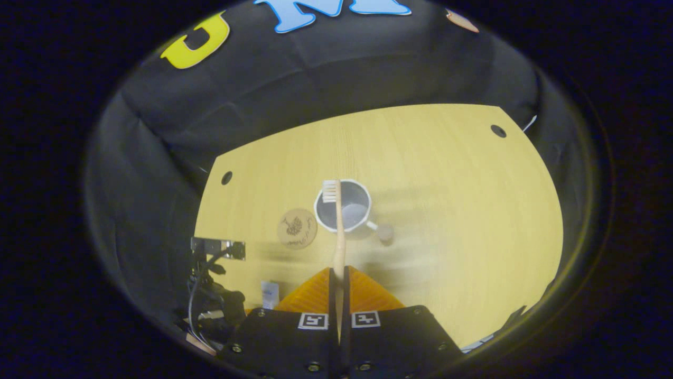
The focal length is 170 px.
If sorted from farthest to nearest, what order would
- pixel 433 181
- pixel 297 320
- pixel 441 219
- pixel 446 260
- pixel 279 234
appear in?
1. pixel 279 234
2. pixel 433 181
3. pixel 441 219
4. pixel 446 260
5. pixel 297 320

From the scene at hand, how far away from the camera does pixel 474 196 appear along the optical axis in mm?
251

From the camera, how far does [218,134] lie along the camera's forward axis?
0.56m

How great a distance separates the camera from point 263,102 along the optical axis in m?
0.45

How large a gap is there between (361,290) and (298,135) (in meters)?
0.48

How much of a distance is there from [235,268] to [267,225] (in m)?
0.15

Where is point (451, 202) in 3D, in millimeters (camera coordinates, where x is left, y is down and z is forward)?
(-214, 25, 262)

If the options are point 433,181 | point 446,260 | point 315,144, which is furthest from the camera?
point 315,144

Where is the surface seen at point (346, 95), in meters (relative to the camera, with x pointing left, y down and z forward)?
(-0.030, -0.316, 0.435)

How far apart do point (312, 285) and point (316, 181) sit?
28.3 centimetres

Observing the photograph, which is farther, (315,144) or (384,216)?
(315,144)

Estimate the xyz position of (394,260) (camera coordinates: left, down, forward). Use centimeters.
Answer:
(-9.6, 13.3, 24.6)

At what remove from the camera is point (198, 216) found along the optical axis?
0.44 m

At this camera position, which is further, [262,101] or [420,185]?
[262,101]

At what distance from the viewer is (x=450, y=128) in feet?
1.13

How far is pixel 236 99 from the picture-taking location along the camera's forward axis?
424 mm

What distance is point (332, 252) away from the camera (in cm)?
28.2

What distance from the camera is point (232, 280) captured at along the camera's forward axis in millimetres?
297

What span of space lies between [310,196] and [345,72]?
1.278 ft

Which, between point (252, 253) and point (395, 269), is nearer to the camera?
point (395, 269)

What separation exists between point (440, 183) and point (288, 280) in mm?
364

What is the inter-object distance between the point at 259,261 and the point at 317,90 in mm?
530

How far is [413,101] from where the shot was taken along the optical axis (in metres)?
0.42
